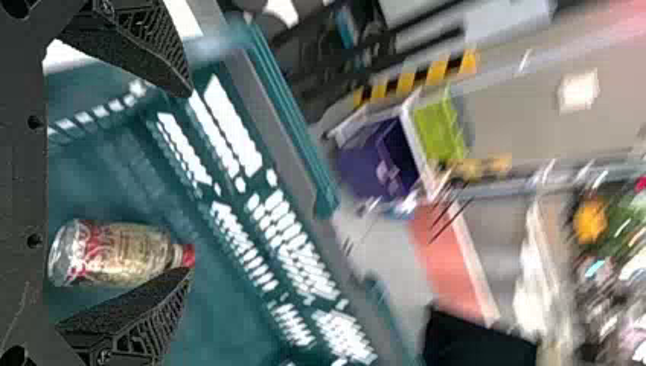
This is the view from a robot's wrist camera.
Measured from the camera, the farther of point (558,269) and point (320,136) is point (558,269).
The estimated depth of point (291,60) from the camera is 1.73 m.
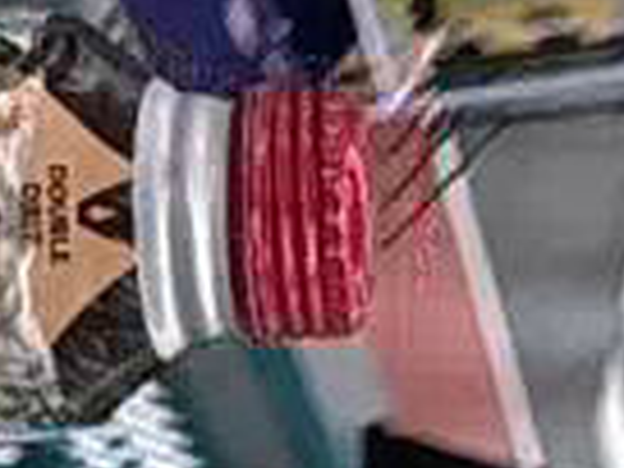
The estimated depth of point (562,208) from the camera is 3.24 m.
